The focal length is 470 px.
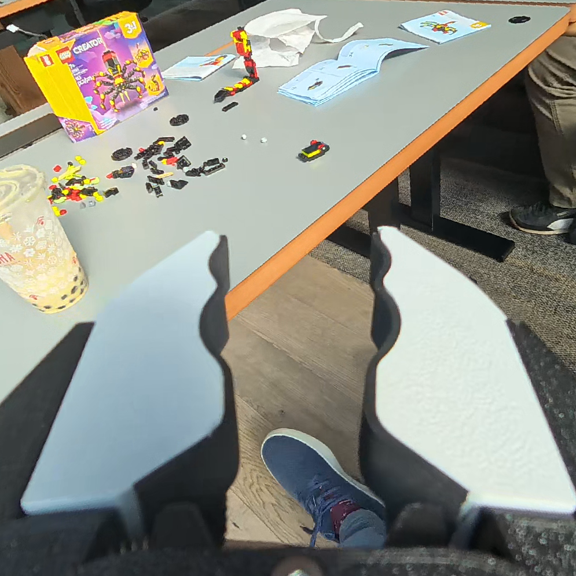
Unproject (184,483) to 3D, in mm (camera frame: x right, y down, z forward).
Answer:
(-15, 28, 70)

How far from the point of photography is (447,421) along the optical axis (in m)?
0.072

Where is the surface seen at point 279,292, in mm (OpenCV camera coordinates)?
(-23, 6, 1444)

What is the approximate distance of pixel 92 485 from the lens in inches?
2.57

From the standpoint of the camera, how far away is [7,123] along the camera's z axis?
0.901m

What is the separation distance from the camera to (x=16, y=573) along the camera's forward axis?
57mm

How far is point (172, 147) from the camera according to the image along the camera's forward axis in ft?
2.223

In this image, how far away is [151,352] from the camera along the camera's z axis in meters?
0.085

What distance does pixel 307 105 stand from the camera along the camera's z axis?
69.7 cm

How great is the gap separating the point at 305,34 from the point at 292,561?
98.0cm

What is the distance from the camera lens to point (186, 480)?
0.070 m

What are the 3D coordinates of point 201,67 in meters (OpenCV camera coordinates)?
(-0.171, -0.442, 0.911)

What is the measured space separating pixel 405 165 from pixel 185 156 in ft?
1.011

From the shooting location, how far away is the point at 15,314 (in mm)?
486
